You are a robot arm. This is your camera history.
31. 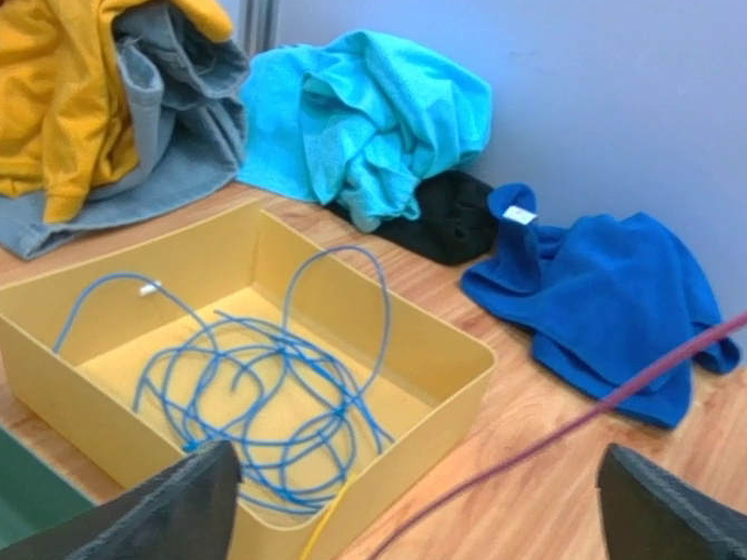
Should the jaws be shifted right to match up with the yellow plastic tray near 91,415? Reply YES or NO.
NO
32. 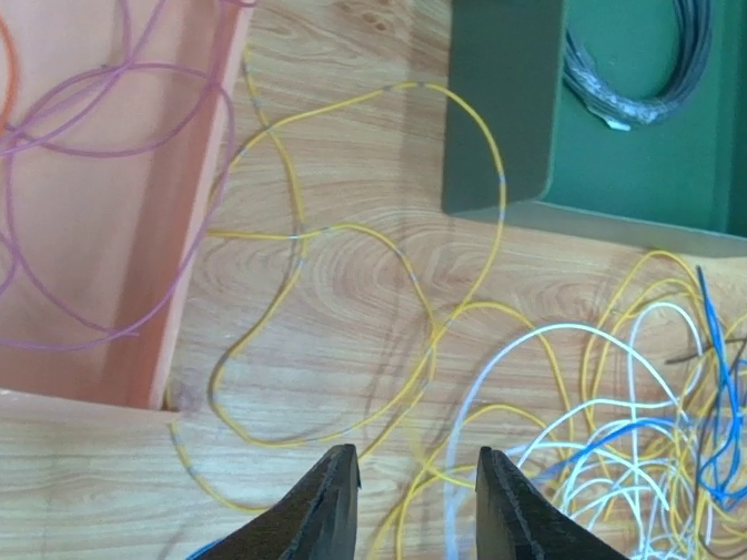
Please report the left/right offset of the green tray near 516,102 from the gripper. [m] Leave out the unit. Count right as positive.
0.035
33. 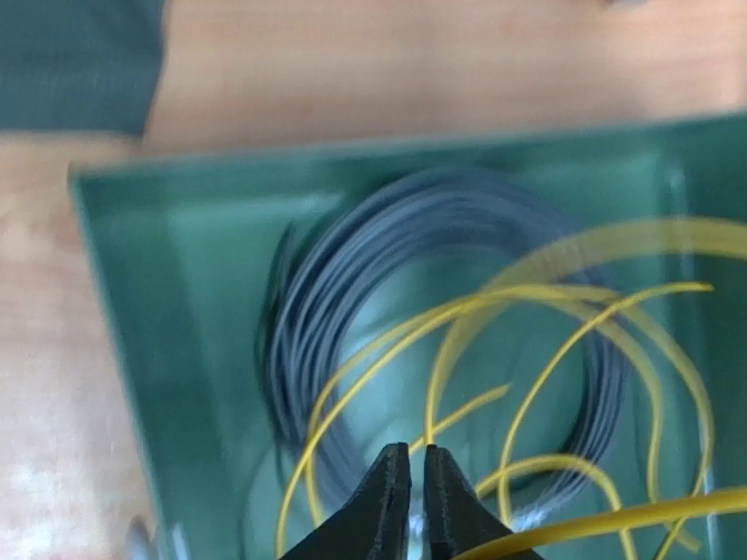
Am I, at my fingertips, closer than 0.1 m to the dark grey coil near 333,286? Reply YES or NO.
YES
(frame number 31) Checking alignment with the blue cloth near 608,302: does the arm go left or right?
right
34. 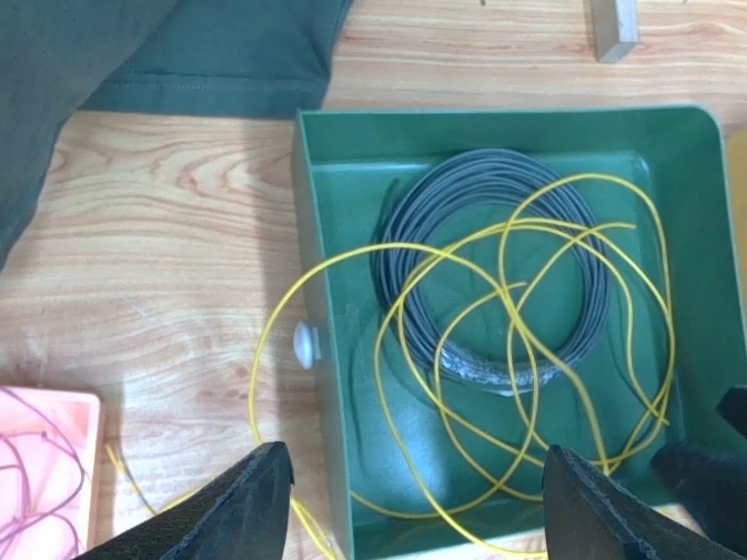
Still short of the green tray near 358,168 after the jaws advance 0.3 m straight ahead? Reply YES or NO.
NO
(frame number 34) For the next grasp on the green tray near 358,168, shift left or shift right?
left
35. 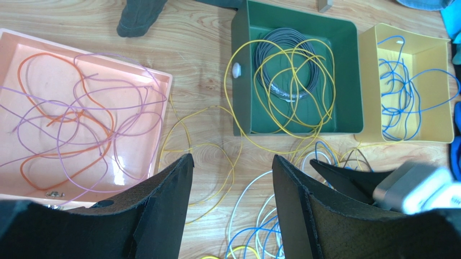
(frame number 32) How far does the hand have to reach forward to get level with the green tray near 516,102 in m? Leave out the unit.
0.169
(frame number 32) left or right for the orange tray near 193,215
left
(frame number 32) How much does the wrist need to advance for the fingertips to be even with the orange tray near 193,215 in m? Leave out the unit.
0.101
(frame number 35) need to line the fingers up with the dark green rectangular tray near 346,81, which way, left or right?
right
